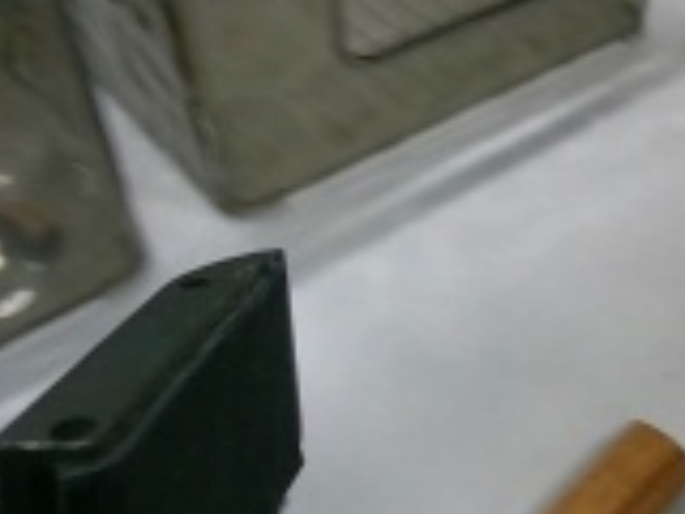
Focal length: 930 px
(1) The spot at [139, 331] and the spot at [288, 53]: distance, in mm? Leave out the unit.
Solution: 137
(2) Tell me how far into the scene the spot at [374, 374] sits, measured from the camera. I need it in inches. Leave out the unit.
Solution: 8
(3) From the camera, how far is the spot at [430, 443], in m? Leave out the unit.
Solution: 0.19
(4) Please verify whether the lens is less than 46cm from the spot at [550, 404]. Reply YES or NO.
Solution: YES
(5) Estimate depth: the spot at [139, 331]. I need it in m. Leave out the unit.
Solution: 0.09
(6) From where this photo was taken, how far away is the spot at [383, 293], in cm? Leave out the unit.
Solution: 22
